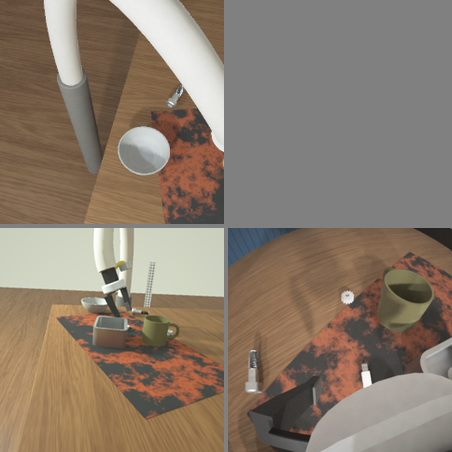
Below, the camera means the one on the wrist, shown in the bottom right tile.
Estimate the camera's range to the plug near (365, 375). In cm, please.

18.3 centimeters

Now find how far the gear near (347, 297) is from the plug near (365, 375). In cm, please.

14.7 centimeters

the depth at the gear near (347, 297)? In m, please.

0.244 meters

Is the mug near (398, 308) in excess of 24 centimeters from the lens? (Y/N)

N

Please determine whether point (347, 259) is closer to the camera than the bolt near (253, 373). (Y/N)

N

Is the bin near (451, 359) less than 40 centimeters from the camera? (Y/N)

Y

